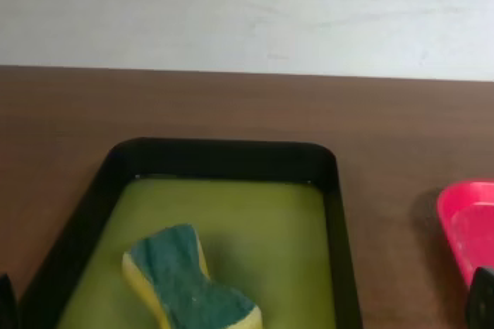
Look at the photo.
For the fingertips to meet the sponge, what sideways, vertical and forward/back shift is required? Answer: left by 0.018 m, down by 0.129 m, forward by 0.110 m
